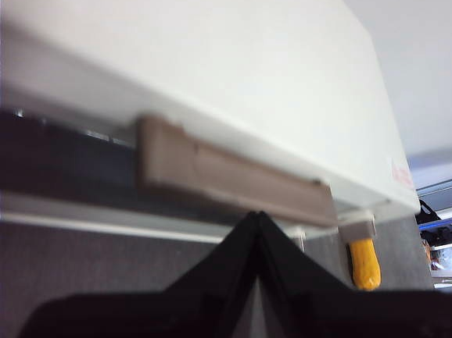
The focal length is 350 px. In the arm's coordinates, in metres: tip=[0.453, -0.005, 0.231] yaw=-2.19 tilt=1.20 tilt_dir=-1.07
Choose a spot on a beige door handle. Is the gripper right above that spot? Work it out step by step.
Beige door handle: pixel (235, 173)
Where the gripper would land: (19, 321)
Gap right in the picture ≈ 0.008 m
Gap up in the picture ≈ 0.039 m
Picture right, in the arm's axes = (cos(yaw), sin(yaw)) = (cos(-2.19), sin(-2.19)) = (-0.580, -0.814)
Picture up, in the arm's axes = (-sin(yaw), cos(yaw)) = (0.814, -0.580)
Move = gap right × picture right + gap up × picture up = 0.008 × (-0.580, -0.814) + 0.039 × (0.814, -0.580) = (0.027, -0.029) m
Target = tip + move = (0.453, -0.005) + (0.027, -0.029) = (0.480, -0.034) m
Length of the move = √(0.027² + (-0.029)²) = 0.040 m
Lined up (within 0.02 m)? 0.040 ≥ 0.02, so no
